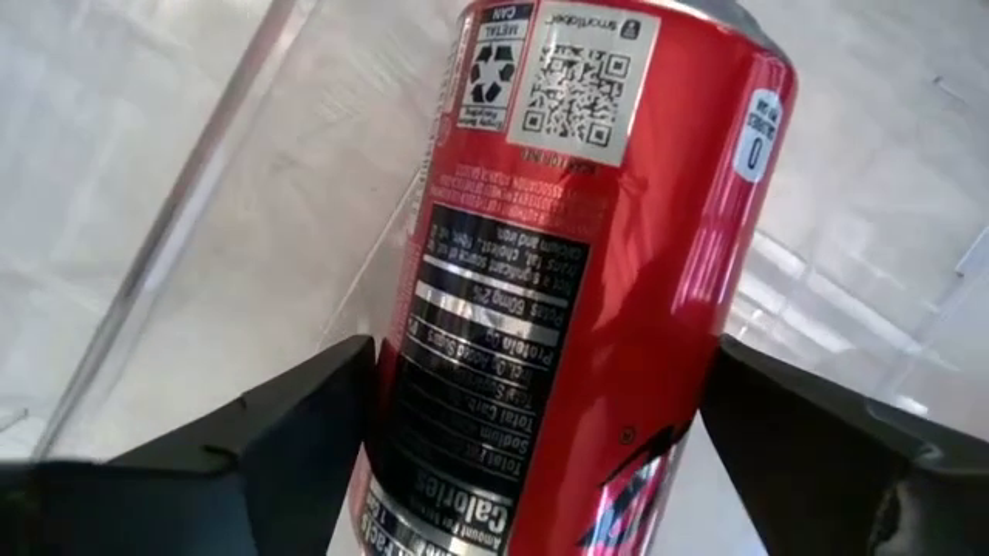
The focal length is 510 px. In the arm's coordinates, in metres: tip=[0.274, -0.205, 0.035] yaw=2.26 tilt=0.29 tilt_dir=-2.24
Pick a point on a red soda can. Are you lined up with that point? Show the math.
Red soda can: at (572, 264)
Going straight down, the gripper lands at: (543, 361)
Offset right in the picture ≈ 0.004 m
Offset up in the picture ≈ 0.022 m
Picture right, in the arm's axes = (cos(yaw), sin(yaw)) = (cos(2.26), sin(2.26)) = (-0.636, 0.772)
Picture up, in the arm's axes = (-sin(yaw), cos(yaw)) = (-0.772, -0.636)
Move = offset right × picture right + offset up × picture up = 0.004 × (-0.636, 0.772) + 0.022 × (-0.772, -0.636) = (-0.020, -0.011) m
New position = tip + move = (0.274, -0.205) + (-0.020, -0.011) = (0.254, -0.216) m
Distance to move = √((-0.020)² + (-0.011)²) = 0.023 m
Lined up (within 0.02 m)? 0.023 ≥ 0.02, so no
